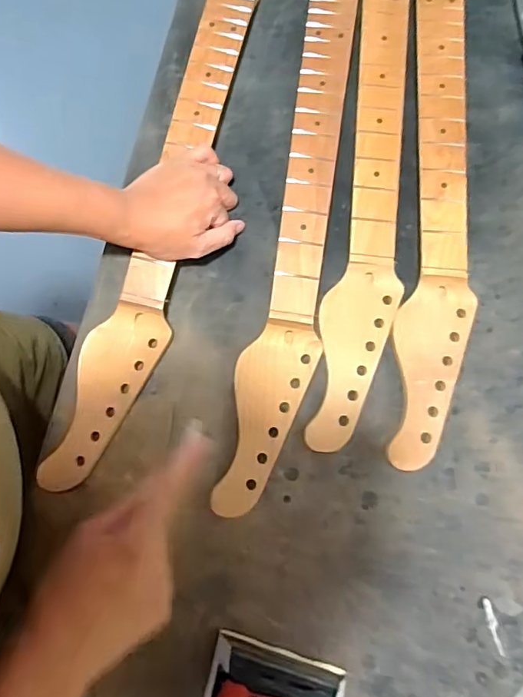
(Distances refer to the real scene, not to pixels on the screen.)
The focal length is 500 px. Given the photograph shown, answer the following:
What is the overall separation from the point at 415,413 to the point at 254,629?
0.756 feet

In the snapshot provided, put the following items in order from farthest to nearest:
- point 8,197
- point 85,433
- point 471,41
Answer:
point 471,41 → point 85,433 → point 8,197

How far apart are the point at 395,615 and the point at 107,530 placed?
258mm

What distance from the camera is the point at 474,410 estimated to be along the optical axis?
1.616ft

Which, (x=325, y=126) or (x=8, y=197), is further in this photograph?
(x=325, y=126)

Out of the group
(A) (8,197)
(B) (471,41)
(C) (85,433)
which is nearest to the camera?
(A) (8,197)

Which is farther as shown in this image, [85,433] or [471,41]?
[471,41]

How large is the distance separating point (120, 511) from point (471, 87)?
548 mm

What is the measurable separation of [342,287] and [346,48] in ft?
0.873

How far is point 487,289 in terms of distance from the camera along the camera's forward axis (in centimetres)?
50.0

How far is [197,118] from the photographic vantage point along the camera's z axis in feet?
1.586

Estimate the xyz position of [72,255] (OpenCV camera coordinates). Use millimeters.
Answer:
(-360, -180, 917)

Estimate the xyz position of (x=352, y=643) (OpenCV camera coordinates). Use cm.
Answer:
(7.5, 23.8, 47.6)

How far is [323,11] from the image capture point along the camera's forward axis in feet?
1.623

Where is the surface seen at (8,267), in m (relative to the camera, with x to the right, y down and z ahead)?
(-0.466, -0.151, 0.887)

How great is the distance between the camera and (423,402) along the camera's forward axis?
0.481 meters

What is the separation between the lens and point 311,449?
486mm

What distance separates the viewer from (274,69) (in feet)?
1.690

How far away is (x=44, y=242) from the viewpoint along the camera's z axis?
906mm

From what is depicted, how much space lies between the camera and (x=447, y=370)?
18.97 inches

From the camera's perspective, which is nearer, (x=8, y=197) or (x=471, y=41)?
(x=8, y=197)

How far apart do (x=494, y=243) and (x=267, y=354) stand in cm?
26.0

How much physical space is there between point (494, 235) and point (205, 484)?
0.375 metres
